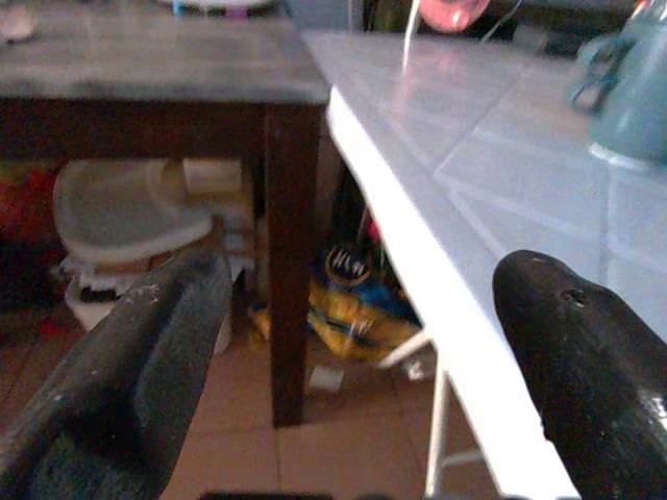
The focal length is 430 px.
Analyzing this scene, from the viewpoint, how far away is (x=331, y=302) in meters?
0.91

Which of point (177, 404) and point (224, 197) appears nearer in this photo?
point (177, 404)

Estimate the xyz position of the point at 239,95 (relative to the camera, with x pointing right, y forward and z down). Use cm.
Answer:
(-10.0, 42.3, -15.6)

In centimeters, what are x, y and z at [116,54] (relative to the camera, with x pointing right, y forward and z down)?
(-24.6, 46.4, -21.7)

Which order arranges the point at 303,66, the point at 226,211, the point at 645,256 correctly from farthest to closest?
1. the point at 226,211
2. the point at 303,66
3. the point at 645,256

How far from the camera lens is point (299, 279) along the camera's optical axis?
62.7 centimetres

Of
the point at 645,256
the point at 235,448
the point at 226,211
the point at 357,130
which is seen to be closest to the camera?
the point at 645,256

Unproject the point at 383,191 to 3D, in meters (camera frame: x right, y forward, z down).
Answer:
(0.031, 0.295, -0.041)

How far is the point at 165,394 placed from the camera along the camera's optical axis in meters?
0.07

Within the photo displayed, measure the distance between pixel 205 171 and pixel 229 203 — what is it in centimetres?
9.2

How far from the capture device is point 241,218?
39.68 inches

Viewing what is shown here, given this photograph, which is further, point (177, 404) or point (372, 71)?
point (372, 71)

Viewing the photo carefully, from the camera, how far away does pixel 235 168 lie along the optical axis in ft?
3.27

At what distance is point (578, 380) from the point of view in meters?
0.07

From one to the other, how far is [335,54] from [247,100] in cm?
19.6

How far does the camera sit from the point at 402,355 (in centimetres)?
77.2

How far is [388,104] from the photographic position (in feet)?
1.33

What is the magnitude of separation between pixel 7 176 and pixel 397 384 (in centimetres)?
96.1

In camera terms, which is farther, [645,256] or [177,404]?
[645,256]

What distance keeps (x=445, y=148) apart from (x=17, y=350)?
1.09 metres

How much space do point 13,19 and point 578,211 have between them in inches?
26.75

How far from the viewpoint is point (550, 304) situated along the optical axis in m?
0.08
